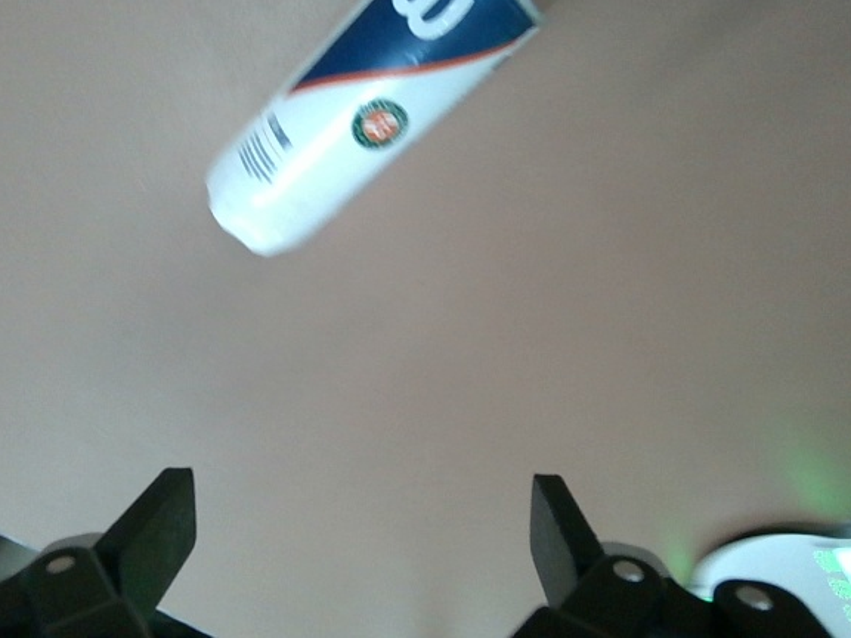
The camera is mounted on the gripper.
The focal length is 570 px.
In the eye-in-hand camera, the up/down gap between the gripper's aim and the tall can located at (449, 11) is 181 millimeters up.
Relative to the gripper, the tall can is on the right.
In the gripper's forward direction, the gap from the tips to the tall can measures 115 millimeters.
